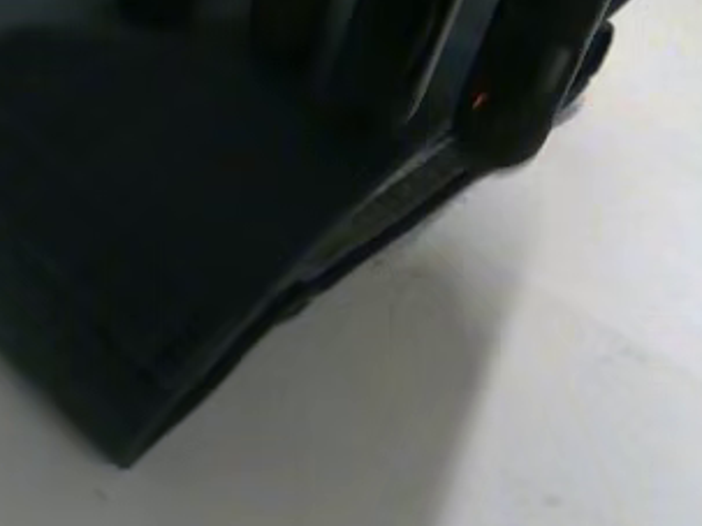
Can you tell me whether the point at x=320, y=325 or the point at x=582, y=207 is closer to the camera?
point at x=320, y=325
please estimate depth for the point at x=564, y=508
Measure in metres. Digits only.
0.153
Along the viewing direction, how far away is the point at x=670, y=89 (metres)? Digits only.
0.300
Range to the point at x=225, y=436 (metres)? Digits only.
0.141
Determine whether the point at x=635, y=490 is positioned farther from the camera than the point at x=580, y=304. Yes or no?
No.
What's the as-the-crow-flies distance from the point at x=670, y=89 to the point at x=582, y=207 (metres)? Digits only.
0.103
